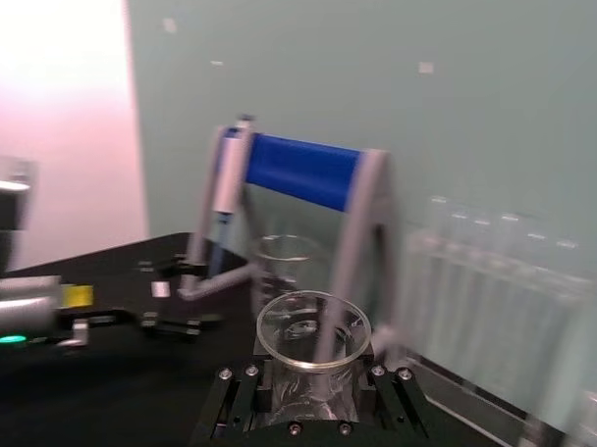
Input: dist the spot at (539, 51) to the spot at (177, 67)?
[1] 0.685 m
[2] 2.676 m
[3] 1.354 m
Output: 1
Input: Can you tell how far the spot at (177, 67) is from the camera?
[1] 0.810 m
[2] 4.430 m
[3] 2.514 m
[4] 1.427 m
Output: 1
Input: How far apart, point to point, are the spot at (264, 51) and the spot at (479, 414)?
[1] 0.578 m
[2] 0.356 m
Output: 1
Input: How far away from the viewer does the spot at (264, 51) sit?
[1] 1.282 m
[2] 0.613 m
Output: 2
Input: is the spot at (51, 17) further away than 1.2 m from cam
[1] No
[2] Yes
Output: 1
